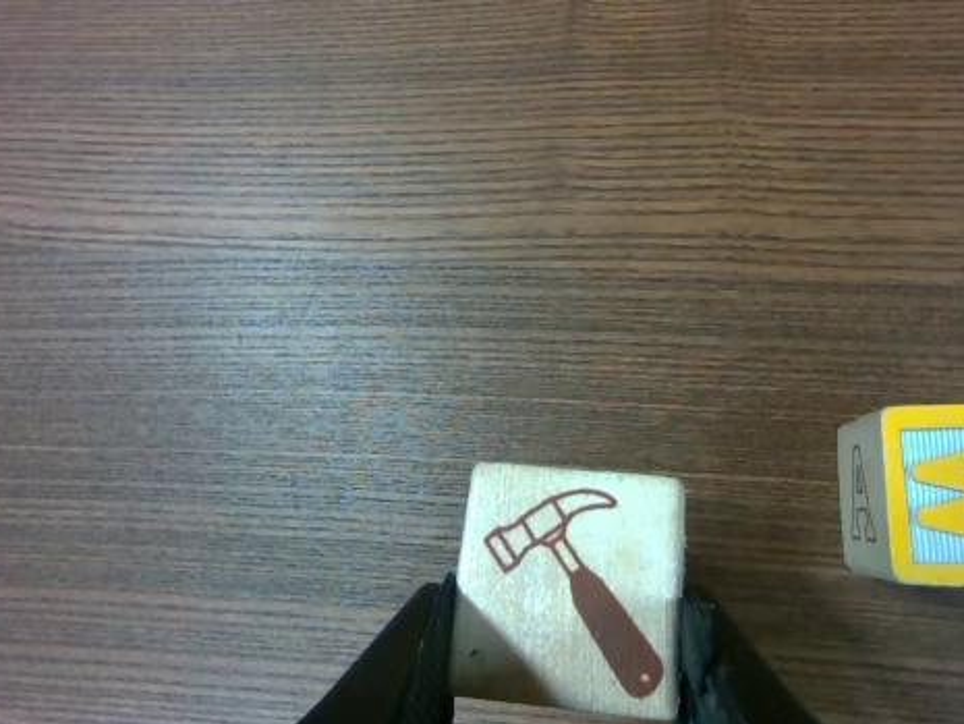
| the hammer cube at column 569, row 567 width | 1.1 in. |
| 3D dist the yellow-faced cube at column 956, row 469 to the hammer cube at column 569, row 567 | 2.8 in. |
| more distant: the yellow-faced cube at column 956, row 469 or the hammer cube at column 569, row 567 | The yellow-faced cube. |
